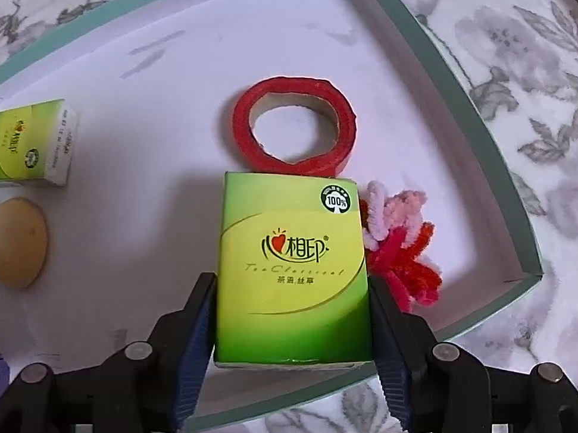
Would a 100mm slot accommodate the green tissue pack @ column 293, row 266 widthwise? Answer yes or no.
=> Yes.
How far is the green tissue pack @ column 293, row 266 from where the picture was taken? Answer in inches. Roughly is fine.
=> ~4in.
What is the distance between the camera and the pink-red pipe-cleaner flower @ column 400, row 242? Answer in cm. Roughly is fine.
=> ~14cm.
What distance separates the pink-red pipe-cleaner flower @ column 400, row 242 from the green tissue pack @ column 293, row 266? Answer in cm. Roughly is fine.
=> ~6cm.
